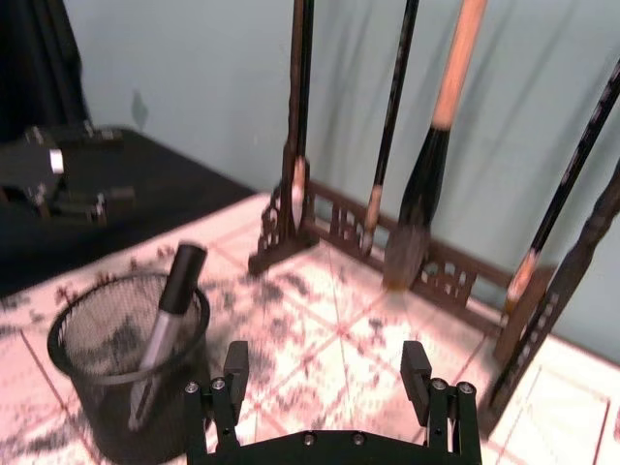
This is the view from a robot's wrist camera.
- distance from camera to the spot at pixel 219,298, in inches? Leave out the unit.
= 15.8
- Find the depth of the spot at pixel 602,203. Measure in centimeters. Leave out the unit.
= 21.5
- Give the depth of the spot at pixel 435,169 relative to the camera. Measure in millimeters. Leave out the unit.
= 263
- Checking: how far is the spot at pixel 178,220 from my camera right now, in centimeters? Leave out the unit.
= 52.7
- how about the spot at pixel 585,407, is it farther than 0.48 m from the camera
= no
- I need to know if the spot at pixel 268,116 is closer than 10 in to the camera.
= no
